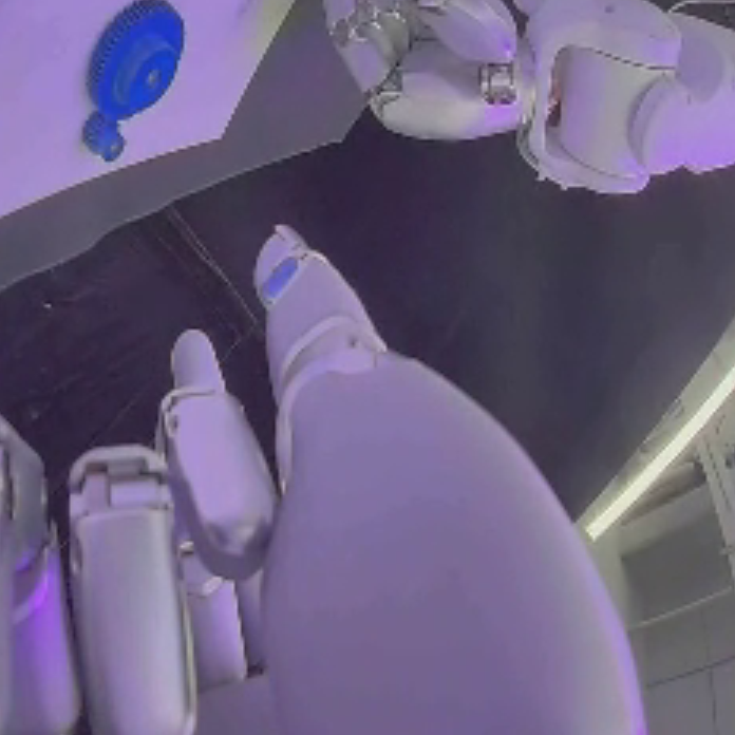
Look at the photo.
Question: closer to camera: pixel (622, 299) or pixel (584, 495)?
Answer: Pixel (622, 299).

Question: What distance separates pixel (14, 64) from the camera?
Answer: 12.9 centimeters.

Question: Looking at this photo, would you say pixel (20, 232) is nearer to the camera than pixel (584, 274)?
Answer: Yes.

